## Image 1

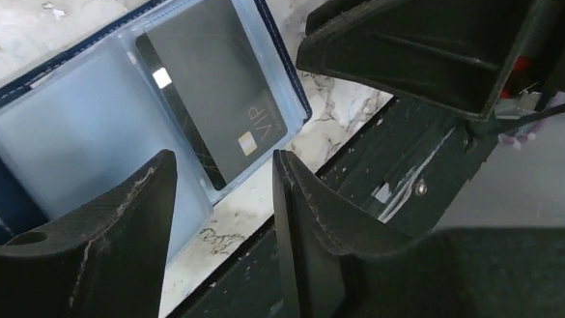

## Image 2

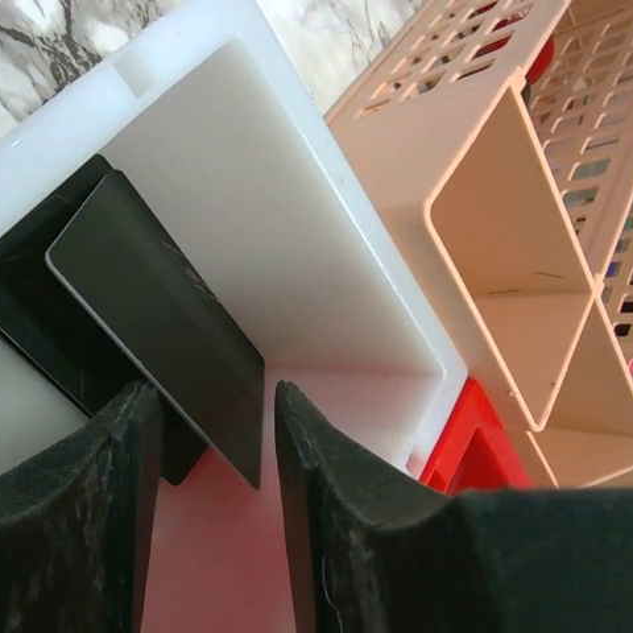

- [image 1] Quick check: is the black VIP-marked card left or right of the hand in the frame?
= left
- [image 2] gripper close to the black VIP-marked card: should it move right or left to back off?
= right
